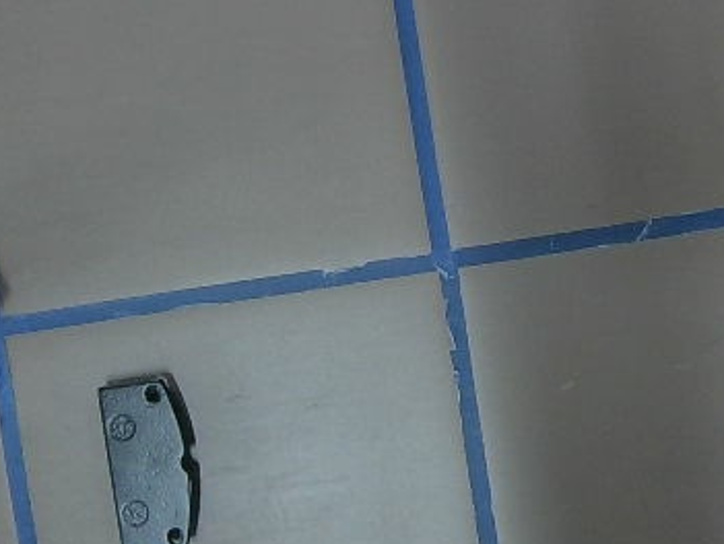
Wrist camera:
(1) Depth estimate for the spot at pixel (73, 145), please. (in cm)
Solution: about 51.1 cm
(2) Give the depth of the spot at pixel (258, 474) relative to the camera. (in cm)
Solution: about 50.7 cm
(3) The spot at pixel (73, 145) to the spot at pixel (430, 106), how far, in cm?
Solution: about 18.6 cm
(4) distance from the spot at pixel (442, 499) to the spot at pixel (566, 306), in cm?
Solution: about 11.9 cm
